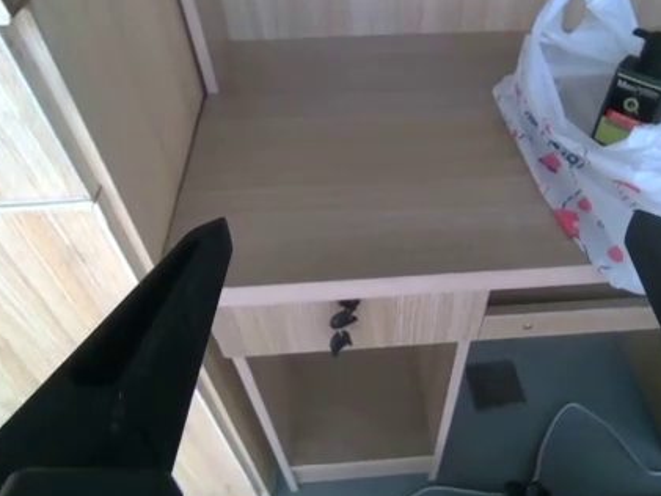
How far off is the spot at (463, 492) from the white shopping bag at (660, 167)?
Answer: Looks like 31.9 inches.
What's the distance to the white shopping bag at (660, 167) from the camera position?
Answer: Around 15.5 inches.
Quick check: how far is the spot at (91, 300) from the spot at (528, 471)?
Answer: Around 35.2 inches.
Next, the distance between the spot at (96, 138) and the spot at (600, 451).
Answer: ~42.3 inches
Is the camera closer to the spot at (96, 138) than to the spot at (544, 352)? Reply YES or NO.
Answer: YES
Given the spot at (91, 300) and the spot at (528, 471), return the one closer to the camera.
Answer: Going with the spot at (91, 300).
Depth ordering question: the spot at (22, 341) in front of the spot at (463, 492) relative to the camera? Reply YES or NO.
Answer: YES
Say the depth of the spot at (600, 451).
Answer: Around 39.6 inches.
